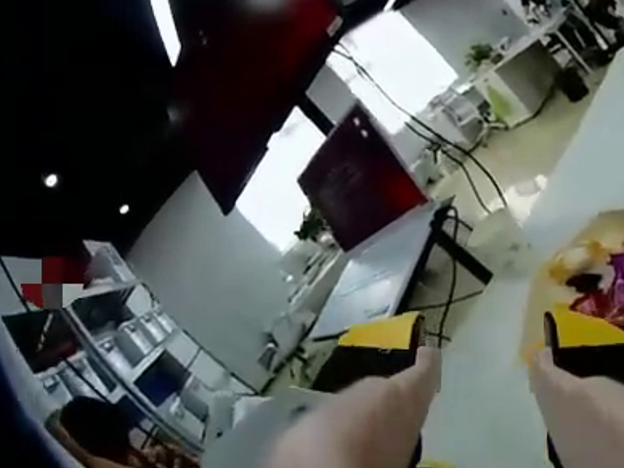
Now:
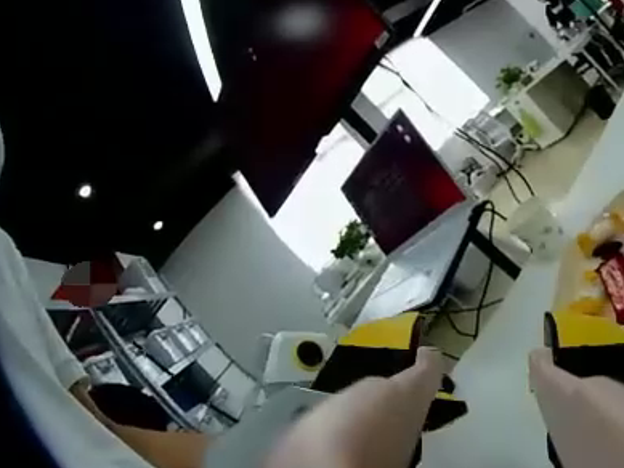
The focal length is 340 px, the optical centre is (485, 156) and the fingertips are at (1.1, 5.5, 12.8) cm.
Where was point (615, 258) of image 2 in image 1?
[592, 297]
